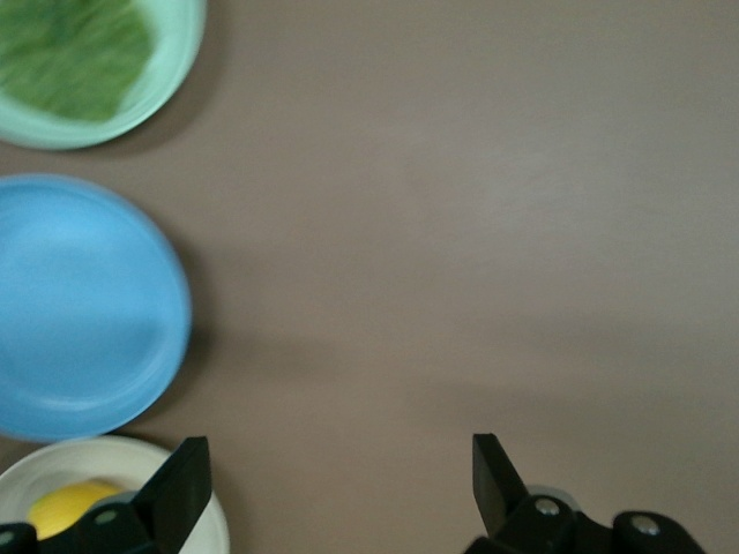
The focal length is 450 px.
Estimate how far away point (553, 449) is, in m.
0.400
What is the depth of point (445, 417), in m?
0.385
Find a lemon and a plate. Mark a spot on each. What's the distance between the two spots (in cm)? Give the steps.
Lemon: at (54, 513), depth ≈ 33.3 cm
Plate: at (96, 297), depth ≈ 34.4 cm
Difference across the image ≈ 16.4 cm
Depth difference = 34.4 − 33.3 = 1.1 cm
Distance = √(difference across the image² + depth difference²) = √(16.4² + 1.1²) = 16.4 cm
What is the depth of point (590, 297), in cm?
38.3
